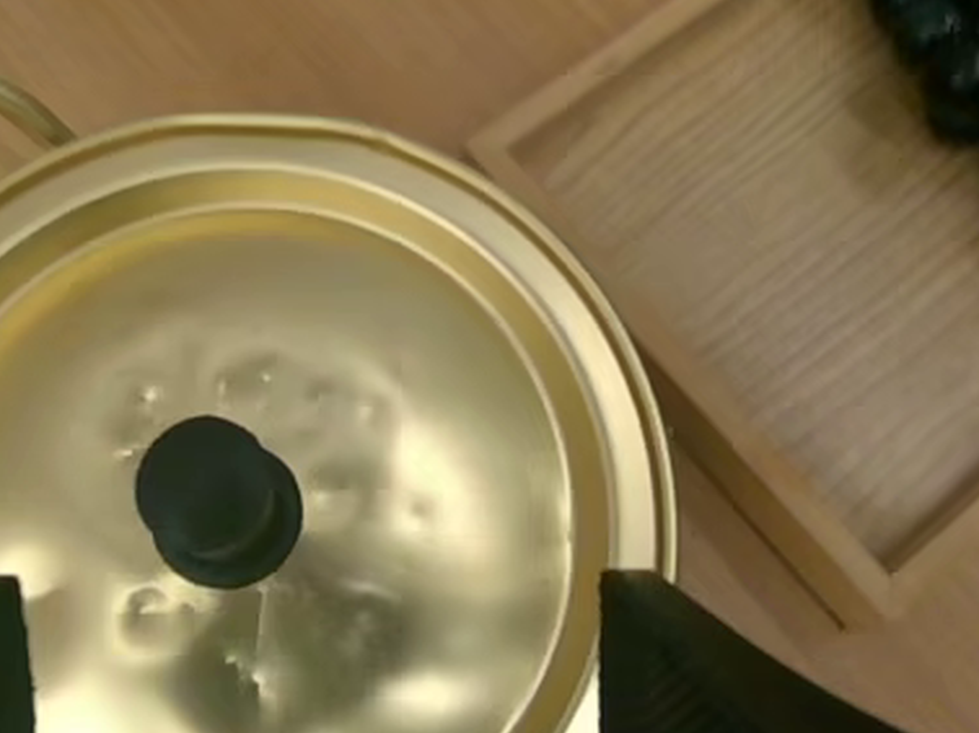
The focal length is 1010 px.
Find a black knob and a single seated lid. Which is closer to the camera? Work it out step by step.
Black knob: at (221, 501), depth ≈ 16.5 cm
Single seated lid: at (350, 392), depth ≈ 19.7 cm
Comparison: 16.5 < 19.7
Answer: black knob
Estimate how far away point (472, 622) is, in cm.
18.6
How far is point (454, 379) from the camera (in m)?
0.20
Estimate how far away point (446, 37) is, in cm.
30.9
